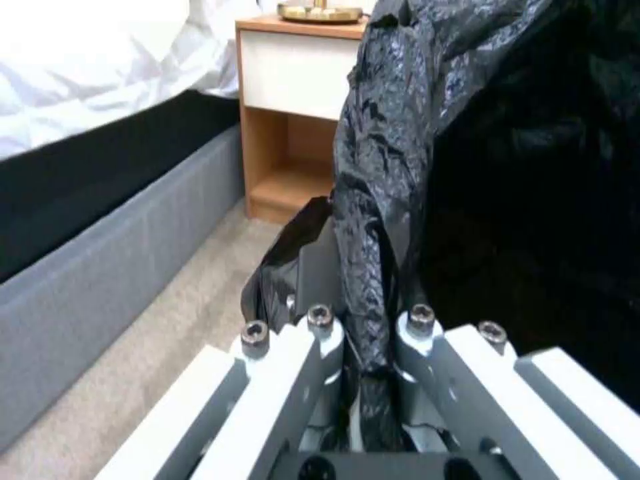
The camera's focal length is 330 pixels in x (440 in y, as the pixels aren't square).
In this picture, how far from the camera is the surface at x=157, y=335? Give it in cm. That's 69.7 centimeters.
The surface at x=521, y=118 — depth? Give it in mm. That's 176 millimeters.
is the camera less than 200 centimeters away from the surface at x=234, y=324 yes
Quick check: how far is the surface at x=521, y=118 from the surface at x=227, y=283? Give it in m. About 0.745 meters.
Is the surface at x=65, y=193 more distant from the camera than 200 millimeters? yes
